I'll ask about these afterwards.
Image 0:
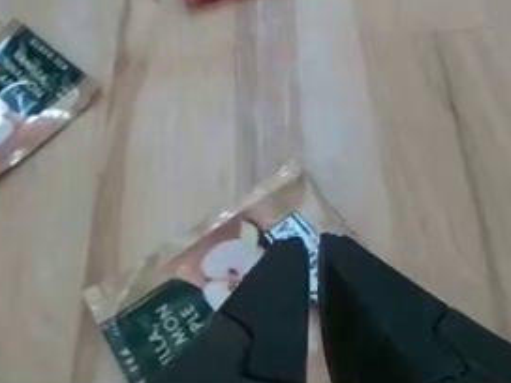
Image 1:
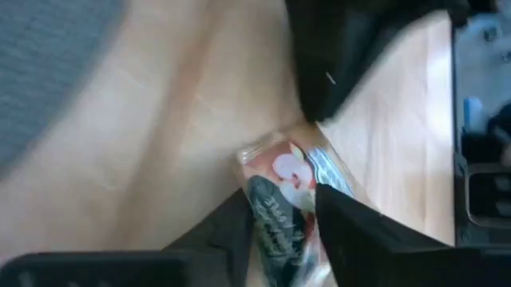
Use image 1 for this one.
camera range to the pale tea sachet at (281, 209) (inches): 3.4
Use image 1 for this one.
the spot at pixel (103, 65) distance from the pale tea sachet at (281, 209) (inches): 2.7
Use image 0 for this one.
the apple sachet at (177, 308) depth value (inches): 6.8
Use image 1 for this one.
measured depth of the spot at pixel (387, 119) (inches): 5.5
